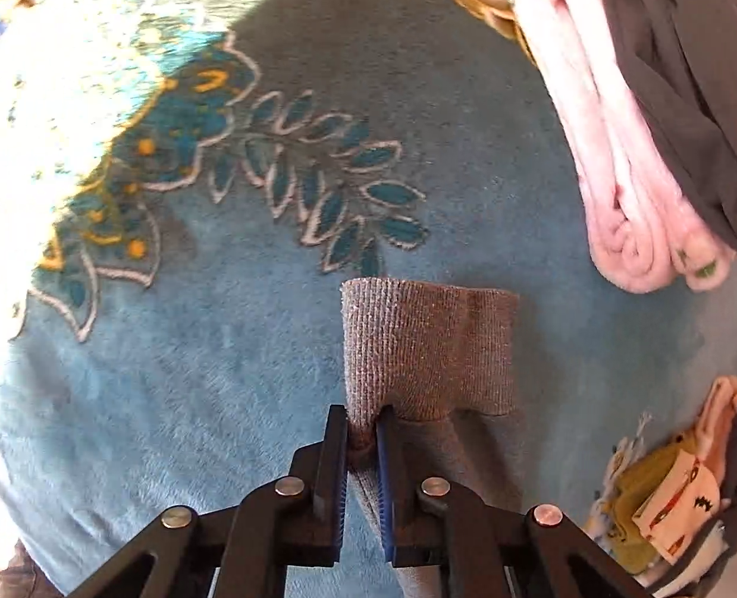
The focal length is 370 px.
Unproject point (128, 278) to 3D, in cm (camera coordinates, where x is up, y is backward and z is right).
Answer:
(1.0, -14.0, -10.9)

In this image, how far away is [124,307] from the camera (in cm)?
14.1

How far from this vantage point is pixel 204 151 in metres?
0.143

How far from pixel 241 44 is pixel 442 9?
0.120m

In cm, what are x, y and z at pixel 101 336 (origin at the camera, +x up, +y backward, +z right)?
(-1.7, -13.9, -12.6)

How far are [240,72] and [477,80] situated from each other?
5.07 inches

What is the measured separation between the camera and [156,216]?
0.141 m

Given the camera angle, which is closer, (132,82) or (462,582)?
(462,582)

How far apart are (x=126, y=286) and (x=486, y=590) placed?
17.1 centimetres

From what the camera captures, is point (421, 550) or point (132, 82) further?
point (132, 82)

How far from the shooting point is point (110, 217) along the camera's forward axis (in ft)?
0.437

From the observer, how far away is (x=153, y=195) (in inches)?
5.47

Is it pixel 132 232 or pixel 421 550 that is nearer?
pixel 421 550

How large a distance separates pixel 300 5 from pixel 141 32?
83mm

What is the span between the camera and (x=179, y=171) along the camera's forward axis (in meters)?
0.141

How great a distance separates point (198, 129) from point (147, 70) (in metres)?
0.046

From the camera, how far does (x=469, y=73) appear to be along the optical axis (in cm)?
17.5

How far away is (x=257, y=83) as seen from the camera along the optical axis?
0.475ft

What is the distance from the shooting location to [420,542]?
0.061 metres

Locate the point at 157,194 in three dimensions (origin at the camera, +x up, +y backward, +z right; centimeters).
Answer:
(4.8, -13.9, -9.4)

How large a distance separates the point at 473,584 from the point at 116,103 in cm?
21.1
